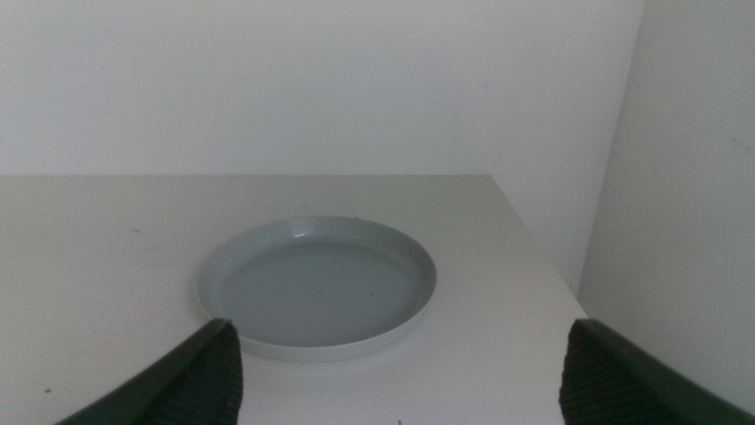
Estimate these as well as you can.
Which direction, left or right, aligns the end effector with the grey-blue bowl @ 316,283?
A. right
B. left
B
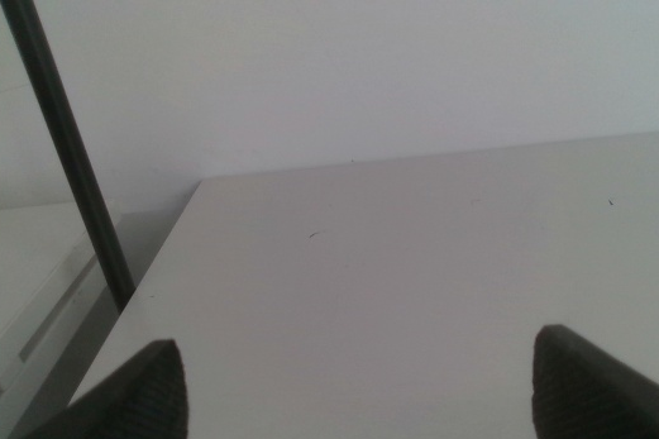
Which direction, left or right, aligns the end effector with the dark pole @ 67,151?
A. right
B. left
B
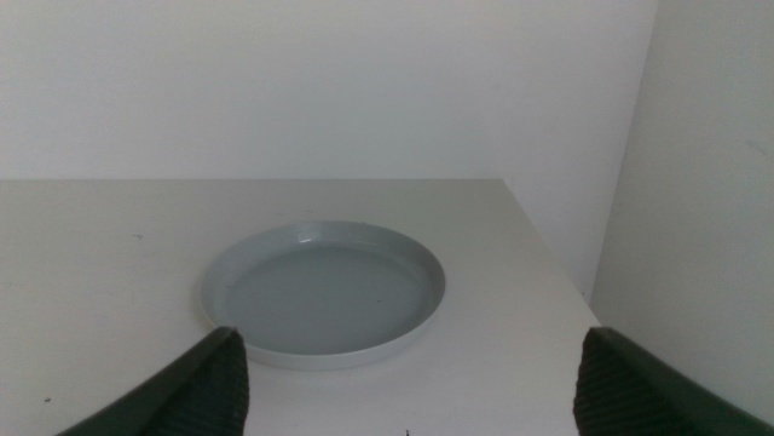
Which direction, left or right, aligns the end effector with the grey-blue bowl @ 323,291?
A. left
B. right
A
